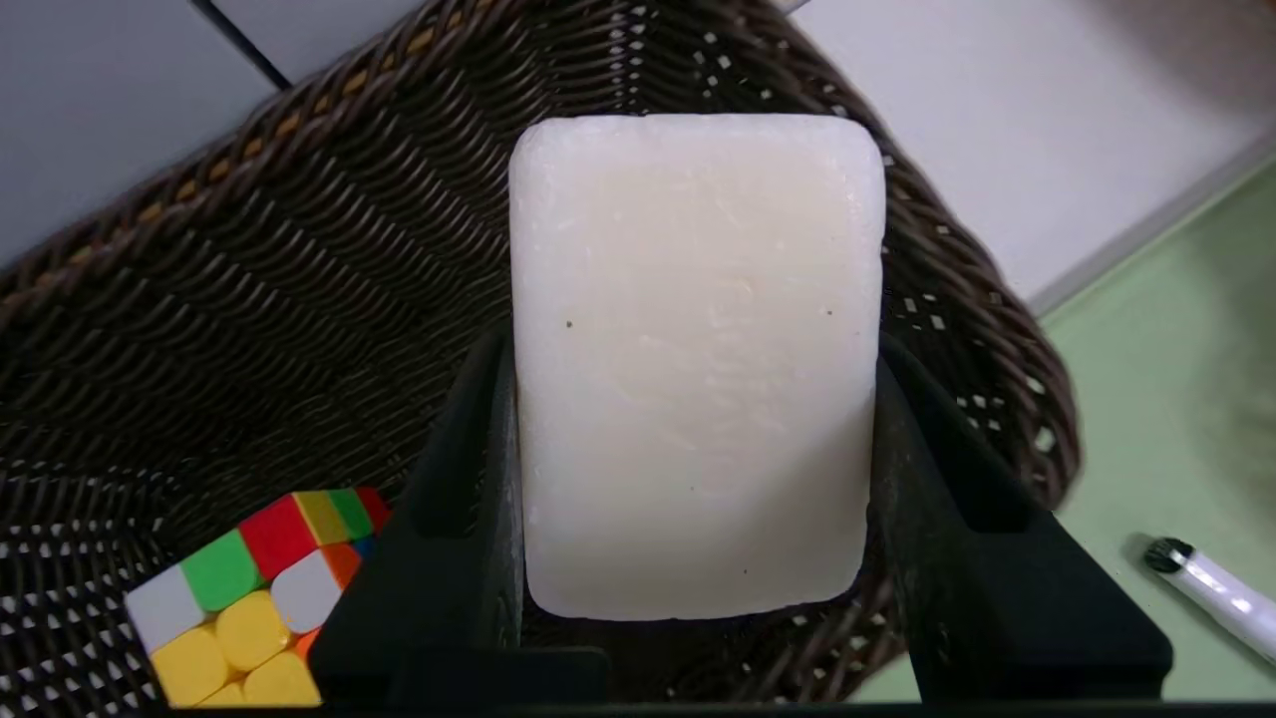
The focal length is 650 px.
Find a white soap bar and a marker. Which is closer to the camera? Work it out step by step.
White soap bar: at (698, 222), depth ≈ 10.6 cm
Marker: at (1242, 609), depth ≈ 21.5 cm
Comparison: 10.6 < 21.5
Closer: white soap bar
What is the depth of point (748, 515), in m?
0.115
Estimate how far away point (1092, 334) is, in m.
0.250
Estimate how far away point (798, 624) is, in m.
0.148
